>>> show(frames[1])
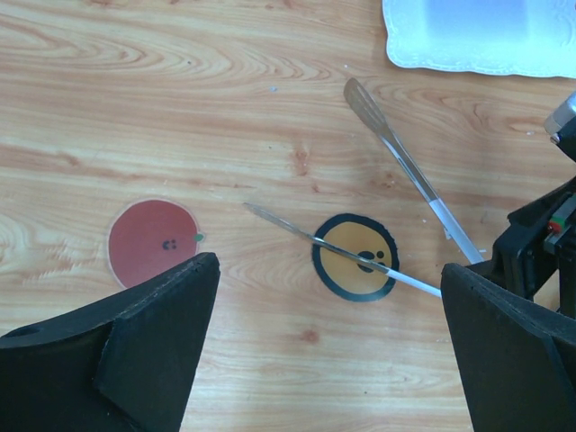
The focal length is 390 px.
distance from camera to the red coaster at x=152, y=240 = 14.5 inches
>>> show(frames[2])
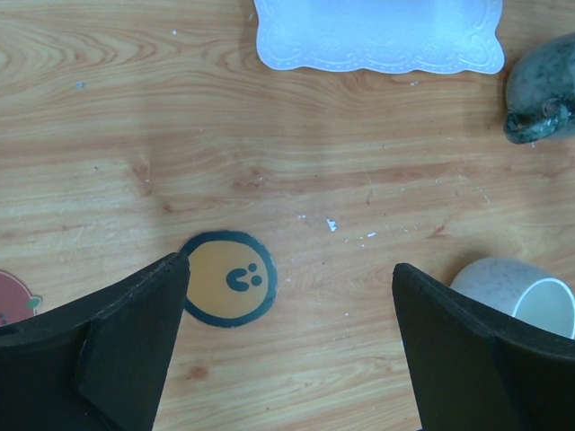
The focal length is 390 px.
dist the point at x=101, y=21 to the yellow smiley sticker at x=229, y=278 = 8.8 inches
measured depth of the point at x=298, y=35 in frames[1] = 16.4 inches
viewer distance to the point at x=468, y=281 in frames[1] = 4.5 inches
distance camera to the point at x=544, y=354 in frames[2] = 2.4 inches
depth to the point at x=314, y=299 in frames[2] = 14.0 inches
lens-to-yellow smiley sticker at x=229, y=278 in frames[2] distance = 13.0 inches
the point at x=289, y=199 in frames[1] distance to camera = 15.1 inches
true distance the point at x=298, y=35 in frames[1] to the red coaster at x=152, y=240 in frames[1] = 10.1 inches
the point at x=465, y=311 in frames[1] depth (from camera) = 4.5 inches
